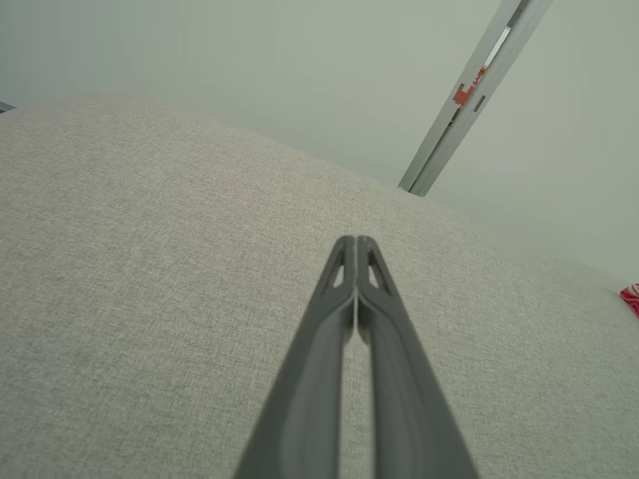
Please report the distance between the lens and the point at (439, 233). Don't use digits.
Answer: thirty-nine centimetres
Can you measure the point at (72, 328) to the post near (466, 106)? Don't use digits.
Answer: seventy-three centimetres
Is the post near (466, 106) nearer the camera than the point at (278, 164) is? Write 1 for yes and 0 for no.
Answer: 0
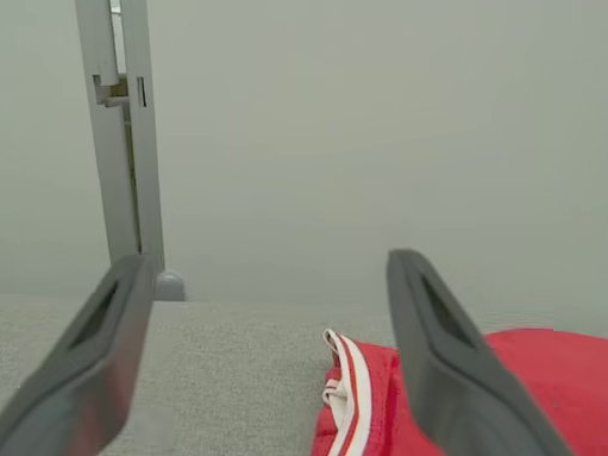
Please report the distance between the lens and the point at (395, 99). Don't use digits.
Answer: seventy centimetres
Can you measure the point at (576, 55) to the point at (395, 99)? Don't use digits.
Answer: twenty centimetres
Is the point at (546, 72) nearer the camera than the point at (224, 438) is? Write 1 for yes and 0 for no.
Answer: 0
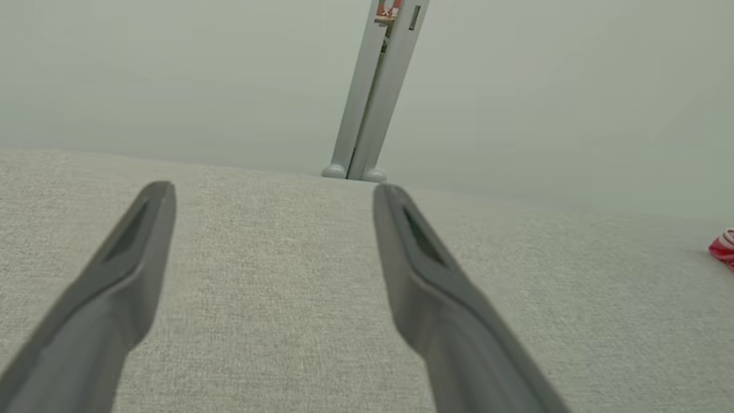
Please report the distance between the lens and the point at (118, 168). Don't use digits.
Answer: thirty-nine centimetres
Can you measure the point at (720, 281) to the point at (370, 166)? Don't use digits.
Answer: forty-seven centimetres
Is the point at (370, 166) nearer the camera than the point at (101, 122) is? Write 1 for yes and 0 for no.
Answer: 0
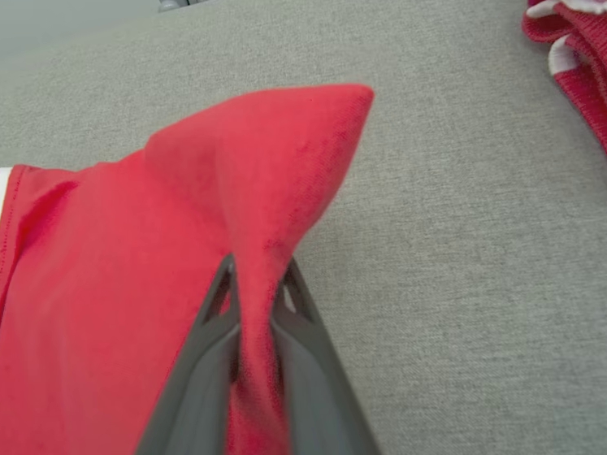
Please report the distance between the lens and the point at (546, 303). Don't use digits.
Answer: seventeen centimetres
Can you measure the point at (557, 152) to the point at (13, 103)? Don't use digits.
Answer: thirty-seven centimetres
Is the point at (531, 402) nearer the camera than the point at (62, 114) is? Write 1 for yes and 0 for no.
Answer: 1
